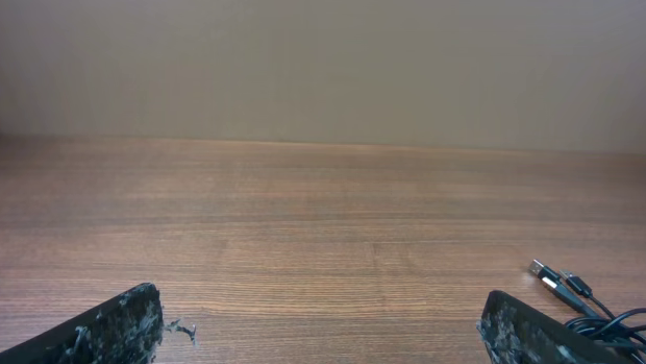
Question: Quick check: how far is pixel (511, 97) from pixel (306, 335)? [inches]
Answer: 21.5 inches.

Question: Camera distance of pixel (511, 97)? [inches]
Answer: 23.4 inches.

Question: Find the distance between pixel (106, 44) and the camera. [inches]
Answer: 21.2 inches.

